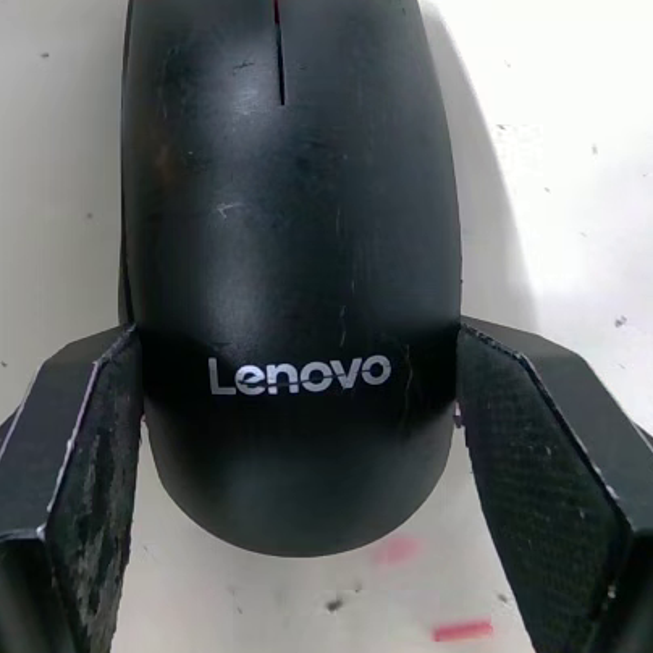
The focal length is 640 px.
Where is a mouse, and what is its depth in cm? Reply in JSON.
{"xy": [291, 264], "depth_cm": 8.9}
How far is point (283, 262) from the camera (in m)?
0.090
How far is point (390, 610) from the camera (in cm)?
12.0
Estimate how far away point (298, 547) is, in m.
0.094
